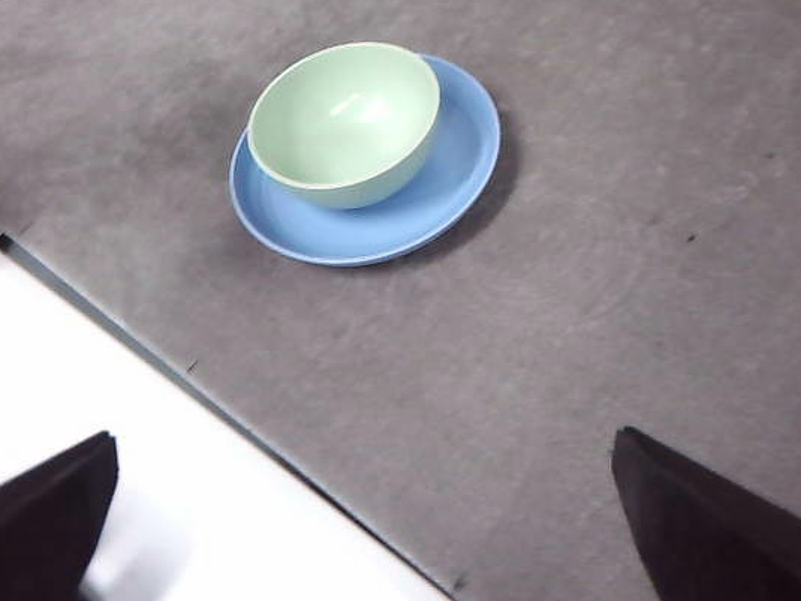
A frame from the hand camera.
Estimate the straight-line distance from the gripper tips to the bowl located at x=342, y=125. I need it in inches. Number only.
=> 16.9
